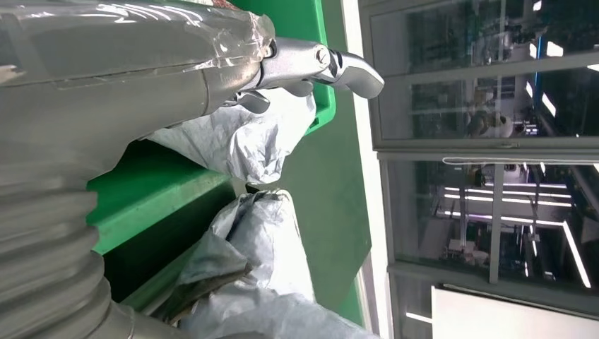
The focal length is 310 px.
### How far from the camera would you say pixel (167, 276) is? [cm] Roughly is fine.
about 23 cm

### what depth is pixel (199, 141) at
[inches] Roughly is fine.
about 7 in

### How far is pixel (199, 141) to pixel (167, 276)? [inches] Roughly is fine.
about 4 in

